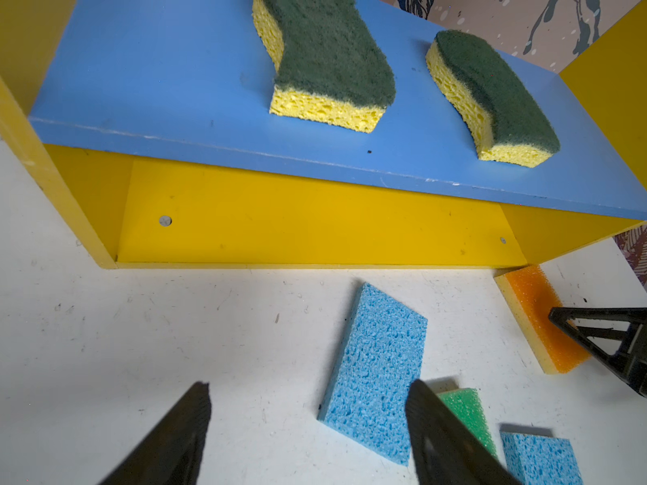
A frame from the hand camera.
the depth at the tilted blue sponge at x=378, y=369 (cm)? 24.4 centimeters.
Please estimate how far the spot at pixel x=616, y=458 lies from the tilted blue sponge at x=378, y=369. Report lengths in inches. 12.4 inches.
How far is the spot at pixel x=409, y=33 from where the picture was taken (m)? 0.253 meters.
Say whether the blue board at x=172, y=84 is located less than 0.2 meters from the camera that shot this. Yes.
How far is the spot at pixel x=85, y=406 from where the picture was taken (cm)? 17.0 centimeters.
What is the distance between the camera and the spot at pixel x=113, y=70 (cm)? 11.3 centimeters.
